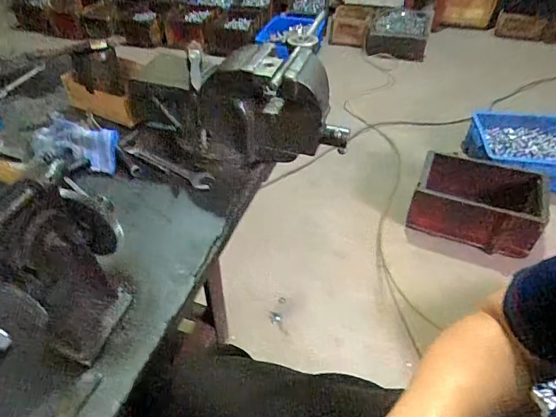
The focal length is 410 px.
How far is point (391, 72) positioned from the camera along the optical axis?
216.8 centimetres

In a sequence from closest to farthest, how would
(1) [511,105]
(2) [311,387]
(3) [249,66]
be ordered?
(2) [311,387], (3) [249,66], (1) [511,105]

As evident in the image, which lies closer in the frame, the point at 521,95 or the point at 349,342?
the point at 349,342

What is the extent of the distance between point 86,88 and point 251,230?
616 millimetres

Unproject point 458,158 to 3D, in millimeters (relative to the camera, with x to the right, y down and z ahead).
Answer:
(588, -166, 1392)

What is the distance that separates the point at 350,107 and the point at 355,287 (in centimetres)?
103.1

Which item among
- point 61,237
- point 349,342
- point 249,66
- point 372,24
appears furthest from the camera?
point 372,24

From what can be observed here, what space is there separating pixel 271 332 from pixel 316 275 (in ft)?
0.808

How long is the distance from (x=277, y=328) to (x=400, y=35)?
2.181 meters

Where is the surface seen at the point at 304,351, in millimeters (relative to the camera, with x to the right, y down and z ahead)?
(66, 362, 1049)

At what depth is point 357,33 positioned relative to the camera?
253.4 cm

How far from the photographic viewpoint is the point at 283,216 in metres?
1.280

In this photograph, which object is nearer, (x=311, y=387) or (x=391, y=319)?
(x=311, y=387)

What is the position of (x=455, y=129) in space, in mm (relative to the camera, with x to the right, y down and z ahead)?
(786, -351, 1890)

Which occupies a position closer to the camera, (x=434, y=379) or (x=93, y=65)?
(x=434, y=379)

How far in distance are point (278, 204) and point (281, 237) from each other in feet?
0.352

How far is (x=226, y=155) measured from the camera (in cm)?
62.4

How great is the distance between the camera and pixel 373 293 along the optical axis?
122.5 centimetres

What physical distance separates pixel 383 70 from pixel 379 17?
653 millimetres

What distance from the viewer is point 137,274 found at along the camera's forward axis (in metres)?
0.458

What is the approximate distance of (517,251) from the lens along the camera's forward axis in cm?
133.3

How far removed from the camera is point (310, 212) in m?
1.348

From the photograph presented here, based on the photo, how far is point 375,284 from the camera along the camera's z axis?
1261 millimetres
